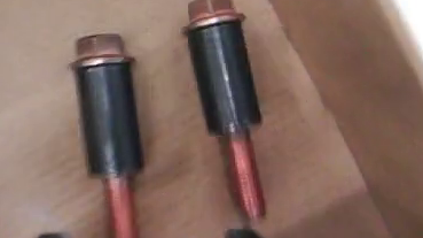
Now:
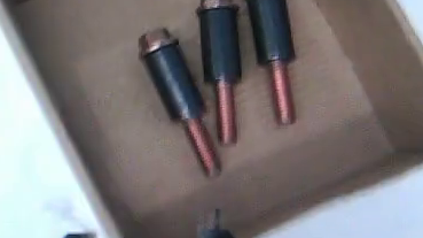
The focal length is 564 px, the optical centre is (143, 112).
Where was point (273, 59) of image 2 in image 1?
[229, 125]
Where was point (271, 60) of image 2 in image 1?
[225, 126]
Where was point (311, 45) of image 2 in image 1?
[279, 95]
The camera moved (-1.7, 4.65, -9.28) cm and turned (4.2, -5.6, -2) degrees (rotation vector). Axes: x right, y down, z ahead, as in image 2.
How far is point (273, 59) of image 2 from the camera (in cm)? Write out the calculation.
In image 1: (229, 125)
Lens distortion: small
Corrected for the turn = (229, 125) rotated by (-4.2, 5.6, 2) degrees = (286, 171)
Disparity in y = 171 - 59 = 112 px
Pixels from centre = 171 - 112 = 59 px
Depth = (focal length · move down - pixels from centre · move ahead) / disparity = (564 · 4.65 - 59 · (-9.28)) / 112 = (2622.6 - (-547.52)) / 112 = 3170.12 / 112 = 28.3 cm
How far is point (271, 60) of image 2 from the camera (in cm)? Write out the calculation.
In image 1: (225, 126)
Lens distortion: small
Corrected for the turn = (225, 126) rotated by (-4.2, 5.6, 2) degrees = (282, 172)
Disparity in y = 172 - 60 = 112 px
Pixels from centre = 172 - 112 = 60 px
Depth = (focal length · move down - pixels from centre · move ahead) / disparity = (564 · 4.65 - 60 · (-9.28)) / 112 = (2622.6 - (-556.8)) / 112 = 3179.4 / 112 = 28.4 cm
